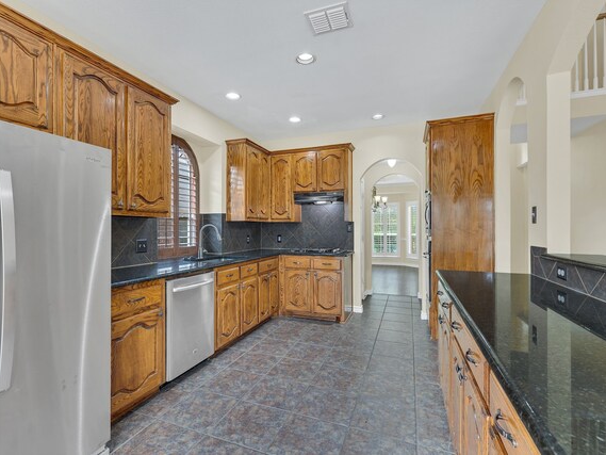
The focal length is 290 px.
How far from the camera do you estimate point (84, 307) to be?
1513 mm

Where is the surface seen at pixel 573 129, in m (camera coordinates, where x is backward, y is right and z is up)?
(-3.94, 3.66, 1.32)

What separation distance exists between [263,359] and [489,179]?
113 inches

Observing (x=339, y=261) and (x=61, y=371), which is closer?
(x=61, y=371)

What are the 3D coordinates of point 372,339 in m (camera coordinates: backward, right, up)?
(-3.25, 0.77, -1.25)

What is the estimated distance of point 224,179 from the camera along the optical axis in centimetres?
384

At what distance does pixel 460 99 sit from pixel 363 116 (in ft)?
3.65

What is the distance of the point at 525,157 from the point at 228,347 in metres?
5.07

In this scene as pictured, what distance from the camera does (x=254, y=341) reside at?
10.5 ft

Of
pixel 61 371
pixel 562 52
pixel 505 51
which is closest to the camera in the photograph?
pixel 61 371

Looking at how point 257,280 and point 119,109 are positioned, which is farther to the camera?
point 257,280

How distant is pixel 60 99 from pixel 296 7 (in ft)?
5.09

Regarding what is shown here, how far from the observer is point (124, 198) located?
2.12 m

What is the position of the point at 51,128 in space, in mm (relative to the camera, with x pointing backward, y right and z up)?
(-1685, -1448, 570)

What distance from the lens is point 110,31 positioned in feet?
6.96

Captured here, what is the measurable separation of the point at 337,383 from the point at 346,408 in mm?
327

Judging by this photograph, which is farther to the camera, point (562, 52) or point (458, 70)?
point (458, 70)

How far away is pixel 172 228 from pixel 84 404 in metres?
2.03

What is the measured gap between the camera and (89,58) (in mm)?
1881

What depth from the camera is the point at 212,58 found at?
96.6 inches

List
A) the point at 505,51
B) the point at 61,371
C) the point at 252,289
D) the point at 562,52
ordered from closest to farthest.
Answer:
1. the point at 61,371
2. the point at 562,52
3. the point at 505,51
4. the point at 252,289

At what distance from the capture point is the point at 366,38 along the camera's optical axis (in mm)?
2189

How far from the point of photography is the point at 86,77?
1.88 metres
